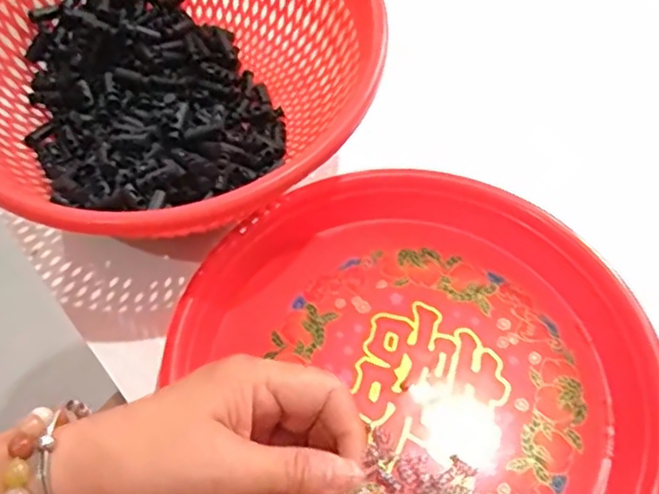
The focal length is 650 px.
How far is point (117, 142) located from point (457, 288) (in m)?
0.222

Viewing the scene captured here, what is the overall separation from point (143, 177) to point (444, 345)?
19.5 cm

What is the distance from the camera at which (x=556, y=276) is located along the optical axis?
0.394 meters

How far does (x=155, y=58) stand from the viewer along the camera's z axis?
42.9cm

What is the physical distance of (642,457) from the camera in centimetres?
32.8

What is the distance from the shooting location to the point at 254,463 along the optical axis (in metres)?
0.240

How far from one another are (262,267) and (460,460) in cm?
15.8

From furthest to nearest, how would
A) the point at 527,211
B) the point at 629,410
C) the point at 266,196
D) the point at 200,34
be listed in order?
the point at 200,34, the point at 527,211, the point at 629,410, the point at 266,196

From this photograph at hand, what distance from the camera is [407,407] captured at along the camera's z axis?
35.5 centimetres

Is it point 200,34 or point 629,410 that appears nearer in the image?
point 629,410

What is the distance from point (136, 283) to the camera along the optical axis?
1.283 ft

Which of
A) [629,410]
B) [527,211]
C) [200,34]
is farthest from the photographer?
[200,34]

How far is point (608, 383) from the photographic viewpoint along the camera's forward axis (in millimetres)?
363

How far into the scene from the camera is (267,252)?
15.61 inches

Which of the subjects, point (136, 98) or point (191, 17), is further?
point (191, 17)

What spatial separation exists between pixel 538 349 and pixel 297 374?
171 millimetres

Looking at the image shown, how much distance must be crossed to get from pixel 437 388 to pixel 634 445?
98 mm

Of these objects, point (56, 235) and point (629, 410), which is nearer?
point (629, 410)

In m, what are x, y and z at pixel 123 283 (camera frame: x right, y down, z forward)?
(-0.128, 0.022, 0.391)

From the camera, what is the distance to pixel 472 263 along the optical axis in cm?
40.3

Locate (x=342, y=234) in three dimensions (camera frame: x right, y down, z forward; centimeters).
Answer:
(0.7, -0.7, 40.8)

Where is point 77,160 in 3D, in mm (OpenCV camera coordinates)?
(-160, -55, 400)

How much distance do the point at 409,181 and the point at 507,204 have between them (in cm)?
5.9
